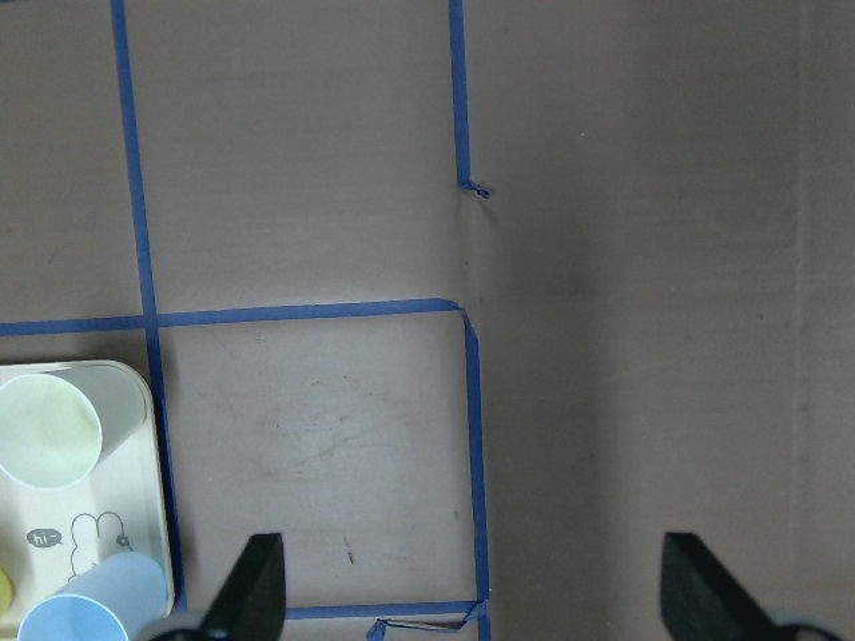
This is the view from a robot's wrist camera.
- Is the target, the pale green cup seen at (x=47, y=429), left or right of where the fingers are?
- Left.
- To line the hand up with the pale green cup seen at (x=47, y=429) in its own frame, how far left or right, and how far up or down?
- 28.7cm to the left / 4.9cm down.
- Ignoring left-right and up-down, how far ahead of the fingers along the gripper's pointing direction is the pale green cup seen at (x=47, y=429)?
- Approximately 27.3cm.
